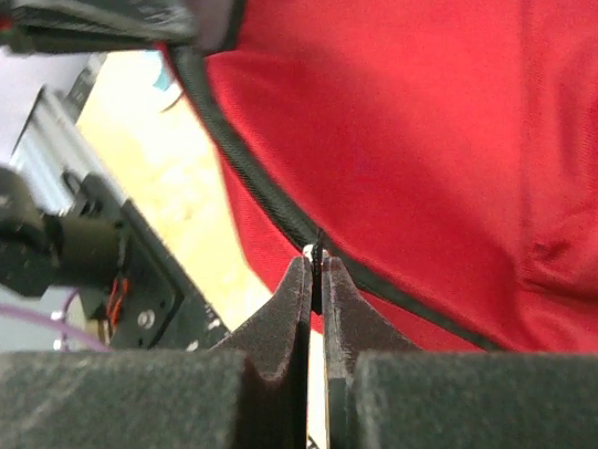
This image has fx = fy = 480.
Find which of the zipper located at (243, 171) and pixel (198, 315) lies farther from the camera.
Pixel (198, 315) is the farther one.
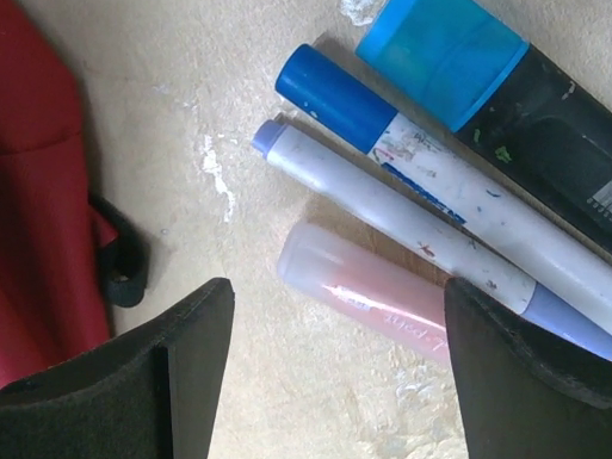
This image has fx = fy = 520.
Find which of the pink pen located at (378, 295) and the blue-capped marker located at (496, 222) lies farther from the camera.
The pink pen is the farther one.
